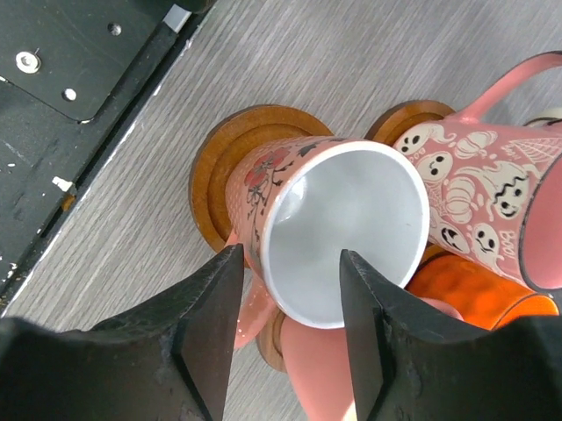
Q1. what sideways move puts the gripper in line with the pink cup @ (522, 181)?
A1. 11.2 cm to the right.

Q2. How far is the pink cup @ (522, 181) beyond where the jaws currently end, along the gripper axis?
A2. 4.5 cm.

